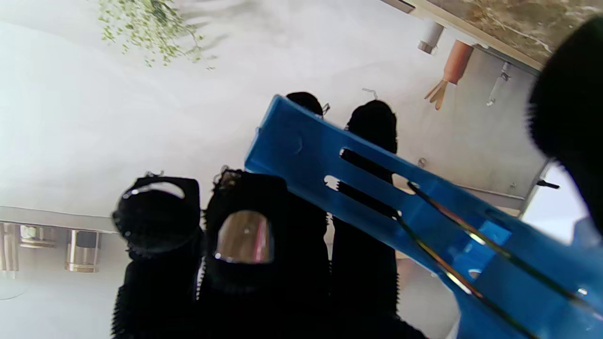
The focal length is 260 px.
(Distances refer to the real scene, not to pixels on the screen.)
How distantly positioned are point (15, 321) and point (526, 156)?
61.10 inches

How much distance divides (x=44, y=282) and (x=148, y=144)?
40.8 centimetres

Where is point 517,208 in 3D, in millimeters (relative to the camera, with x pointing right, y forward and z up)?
(842, 952, -152)

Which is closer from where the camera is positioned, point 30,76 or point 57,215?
point 30,76

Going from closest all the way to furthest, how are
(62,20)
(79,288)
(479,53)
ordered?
(62,20), (79,288), (479,53)

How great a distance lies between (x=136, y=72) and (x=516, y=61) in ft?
3.30

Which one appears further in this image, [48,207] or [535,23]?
[48,207]

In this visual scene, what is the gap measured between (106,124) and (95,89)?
69mm

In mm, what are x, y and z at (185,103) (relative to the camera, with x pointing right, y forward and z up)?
(-231, 556, 140)

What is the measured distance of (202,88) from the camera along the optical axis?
555 millimetres

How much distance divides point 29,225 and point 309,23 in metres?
0.74

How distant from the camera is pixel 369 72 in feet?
2.09

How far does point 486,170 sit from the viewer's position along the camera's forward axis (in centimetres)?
84.9

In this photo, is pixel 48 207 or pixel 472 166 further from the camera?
pixel 472 166

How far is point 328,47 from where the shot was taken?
0.59 m

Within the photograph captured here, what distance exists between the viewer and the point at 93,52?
47.9 cm

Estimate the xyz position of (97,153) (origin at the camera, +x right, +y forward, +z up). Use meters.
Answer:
(-0.411, 0.538, 0.031)

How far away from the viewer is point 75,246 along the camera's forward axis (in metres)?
0.58

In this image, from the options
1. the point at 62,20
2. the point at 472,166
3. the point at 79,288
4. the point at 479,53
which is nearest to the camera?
the point at 62,20

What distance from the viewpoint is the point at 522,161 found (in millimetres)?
884

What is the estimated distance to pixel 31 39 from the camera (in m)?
0.45

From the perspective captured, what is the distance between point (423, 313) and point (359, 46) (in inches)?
40.58

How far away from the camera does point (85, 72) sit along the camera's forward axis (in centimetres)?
48.7
